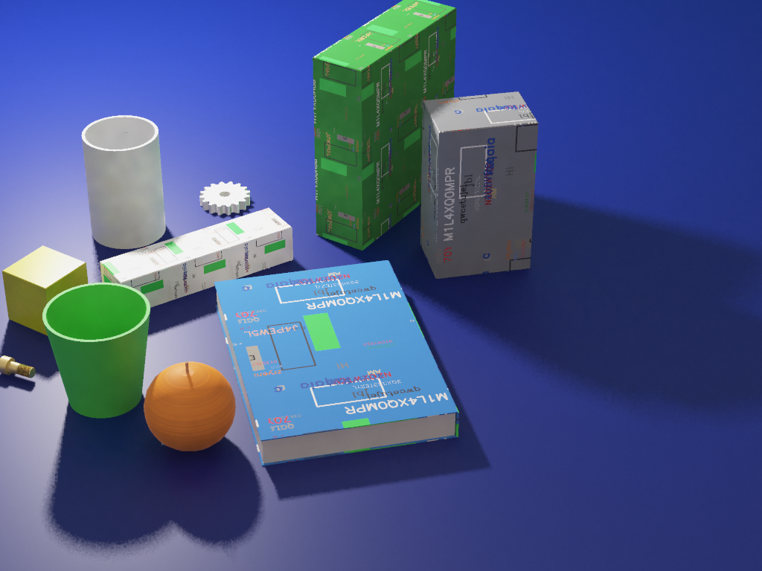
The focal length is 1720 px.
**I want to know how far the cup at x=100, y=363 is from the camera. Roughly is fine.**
1.4 m.

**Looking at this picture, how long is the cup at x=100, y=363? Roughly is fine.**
0.1 m.

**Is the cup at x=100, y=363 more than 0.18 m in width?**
No.

